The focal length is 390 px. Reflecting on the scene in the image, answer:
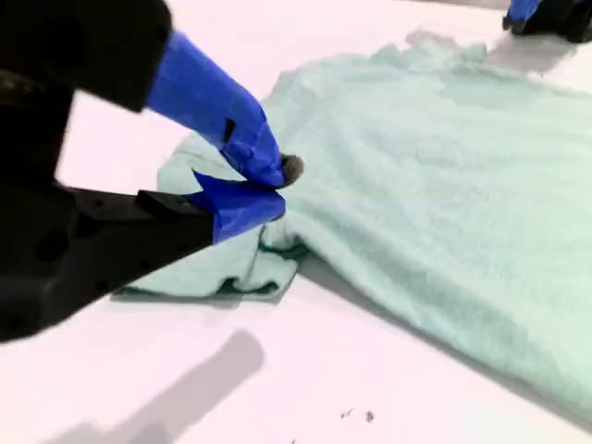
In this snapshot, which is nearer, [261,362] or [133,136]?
[261,362]

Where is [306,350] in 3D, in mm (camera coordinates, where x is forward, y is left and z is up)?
(149, 4, -56)

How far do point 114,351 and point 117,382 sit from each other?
0.01 meters

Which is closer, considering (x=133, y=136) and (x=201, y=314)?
(x=201, y=314)

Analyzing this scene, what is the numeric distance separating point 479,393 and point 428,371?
1.7cm

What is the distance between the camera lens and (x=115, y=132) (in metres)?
0.26

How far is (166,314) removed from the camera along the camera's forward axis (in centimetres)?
16.2

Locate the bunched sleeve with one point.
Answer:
(214, 264)

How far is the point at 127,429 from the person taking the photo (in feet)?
0.42

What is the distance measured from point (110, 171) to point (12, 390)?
0.436 ft

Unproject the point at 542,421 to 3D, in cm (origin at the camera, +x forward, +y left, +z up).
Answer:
(12.8, -7.1, -7.2)

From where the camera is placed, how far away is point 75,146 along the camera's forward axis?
251 millimetres

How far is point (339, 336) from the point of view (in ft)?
0.50

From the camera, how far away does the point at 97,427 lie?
129 mm

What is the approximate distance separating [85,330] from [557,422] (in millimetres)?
167

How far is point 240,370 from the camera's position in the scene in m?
0.14

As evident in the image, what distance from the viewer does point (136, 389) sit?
138 millimetres
